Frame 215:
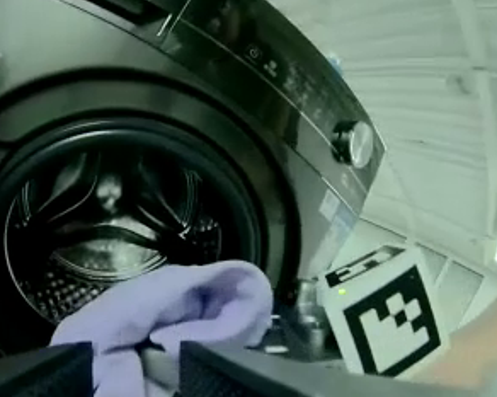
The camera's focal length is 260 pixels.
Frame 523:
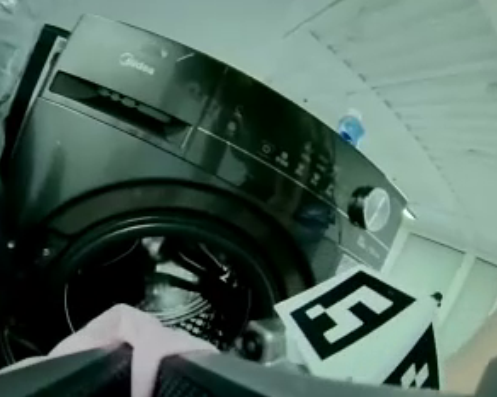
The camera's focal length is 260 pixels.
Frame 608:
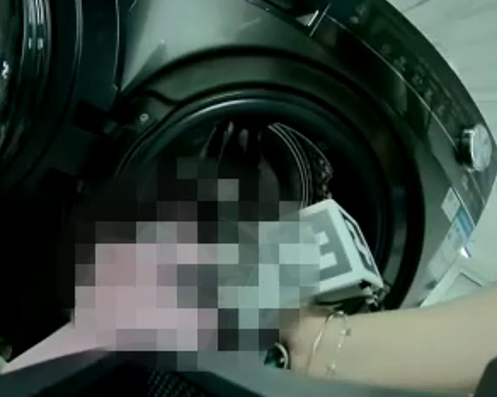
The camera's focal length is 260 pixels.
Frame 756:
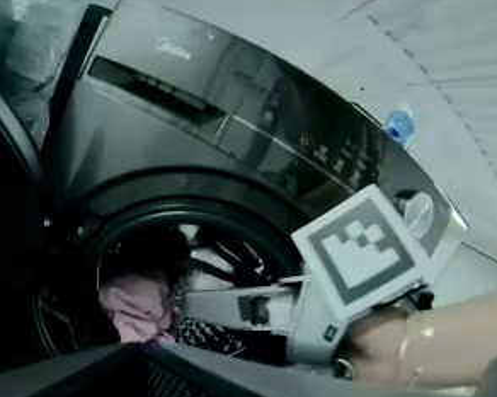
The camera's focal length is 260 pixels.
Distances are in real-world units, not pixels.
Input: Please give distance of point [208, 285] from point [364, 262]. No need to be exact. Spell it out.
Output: Seventy-three centimetres.
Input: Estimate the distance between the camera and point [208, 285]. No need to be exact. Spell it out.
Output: Eighty-three centimetres.
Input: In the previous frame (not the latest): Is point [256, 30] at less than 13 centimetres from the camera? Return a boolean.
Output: False
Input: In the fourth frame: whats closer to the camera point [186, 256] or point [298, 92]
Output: Point [298, 92].
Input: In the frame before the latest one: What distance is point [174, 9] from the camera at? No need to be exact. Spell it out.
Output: Twenty-seven centimetres.
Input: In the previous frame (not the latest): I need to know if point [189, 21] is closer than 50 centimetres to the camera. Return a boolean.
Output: True
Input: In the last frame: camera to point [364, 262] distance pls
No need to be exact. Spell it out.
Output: Seventeen centimetres.
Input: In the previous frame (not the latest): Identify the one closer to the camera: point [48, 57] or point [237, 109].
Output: Point [48, 57].
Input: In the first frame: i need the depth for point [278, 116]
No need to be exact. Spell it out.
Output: Thirty-one centimetres.
